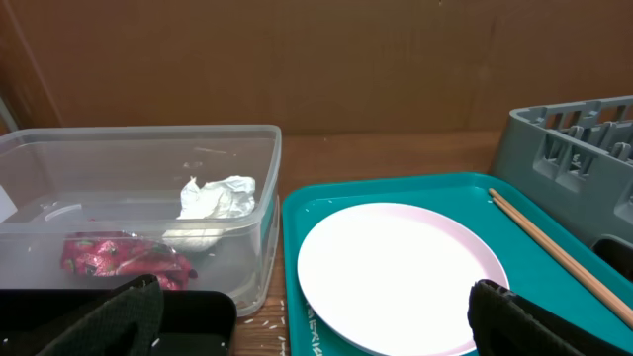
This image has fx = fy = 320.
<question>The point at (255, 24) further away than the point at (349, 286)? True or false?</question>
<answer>True.</answer>
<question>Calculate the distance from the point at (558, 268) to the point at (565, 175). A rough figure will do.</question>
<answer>Around 107 millimeters.</answer>
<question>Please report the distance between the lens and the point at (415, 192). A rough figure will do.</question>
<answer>Around 432 millimeters.</answer>
